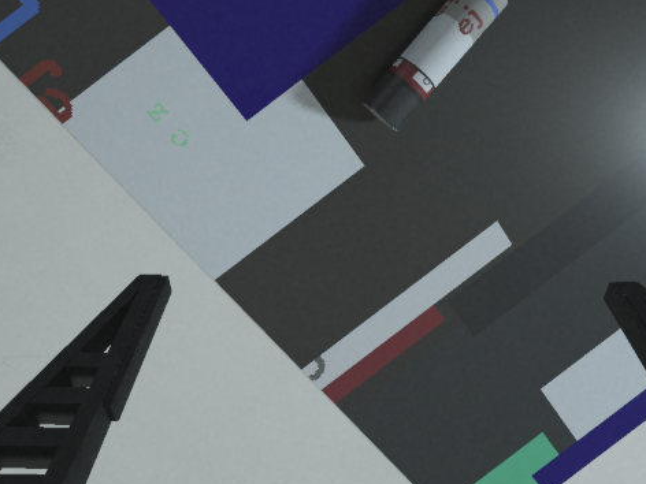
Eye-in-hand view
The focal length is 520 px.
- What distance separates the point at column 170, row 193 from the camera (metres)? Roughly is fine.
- 0.16 m
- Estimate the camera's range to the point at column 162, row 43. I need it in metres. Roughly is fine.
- 0.14 m
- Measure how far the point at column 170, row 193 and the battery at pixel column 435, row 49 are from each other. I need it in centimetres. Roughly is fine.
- 9 cm
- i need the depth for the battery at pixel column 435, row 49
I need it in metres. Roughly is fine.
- 0.14 m
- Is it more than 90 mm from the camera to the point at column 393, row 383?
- yep
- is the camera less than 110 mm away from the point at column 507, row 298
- nope
